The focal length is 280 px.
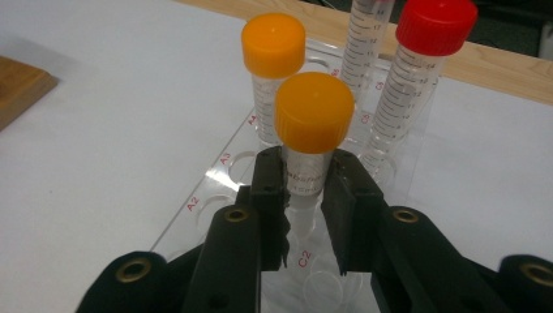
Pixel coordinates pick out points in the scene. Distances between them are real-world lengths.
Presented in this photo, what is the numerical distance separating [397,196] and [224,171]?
125 mm

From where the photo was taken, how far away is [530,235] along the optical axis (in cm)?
17.3

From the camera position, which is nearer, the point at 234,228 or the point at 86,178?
the point at 234,228

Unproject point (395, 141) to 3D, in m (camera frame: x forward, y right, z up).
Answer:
(0.127, 0.054, 0.006)

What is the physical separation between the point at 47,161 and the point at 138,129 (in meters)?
0.07

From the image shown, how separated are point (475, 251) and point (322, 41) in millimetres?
247

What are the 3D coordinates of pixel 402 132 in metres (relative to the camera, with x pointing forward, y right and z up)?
(0.124, 0.055, 0.010)

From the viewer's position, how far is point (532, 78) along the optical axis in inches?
10.86

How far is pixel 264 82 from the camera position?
0.10 m

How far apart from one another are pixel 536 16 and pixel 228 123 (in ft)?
6.03

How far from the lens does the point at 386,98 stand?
4.45 inches

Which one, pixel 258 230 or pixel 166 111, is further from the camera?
pixel 166 111

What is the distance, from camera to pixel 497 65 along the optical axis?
0.29m

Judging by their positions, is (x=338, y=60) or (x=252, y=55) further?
(x=338, y=60)

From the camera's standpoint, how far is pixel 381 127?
4.89 inches

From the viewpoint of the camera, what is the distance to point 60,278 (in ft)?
0.54

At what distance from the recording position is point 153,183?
198 millimetres

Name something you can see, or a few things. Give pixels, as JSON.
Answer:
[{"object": "clear plastic rack", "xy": [215, 176]}]
